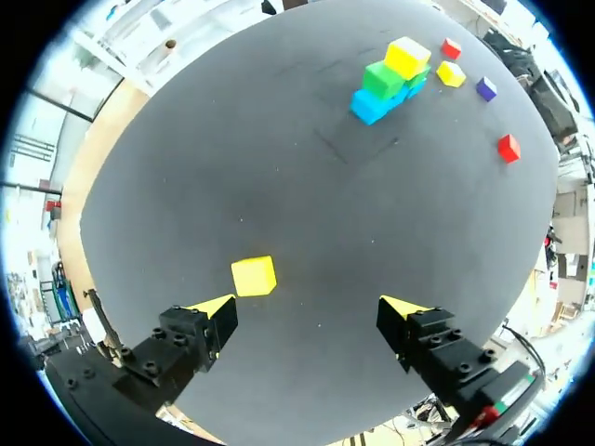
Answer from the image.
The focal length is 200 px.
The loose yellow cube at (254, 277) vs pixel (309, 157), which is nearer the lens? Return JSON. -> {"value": "loose yellow cube at (254, 277)"}
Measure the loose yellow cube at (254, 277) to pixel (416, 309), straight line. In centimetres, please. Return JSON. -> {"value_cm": 12.4}
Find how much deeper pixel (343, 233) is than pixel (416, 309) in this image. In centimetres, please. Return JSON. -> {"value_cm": 10.4}
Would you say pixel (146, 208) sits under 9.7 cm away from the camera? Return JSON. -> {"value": false}
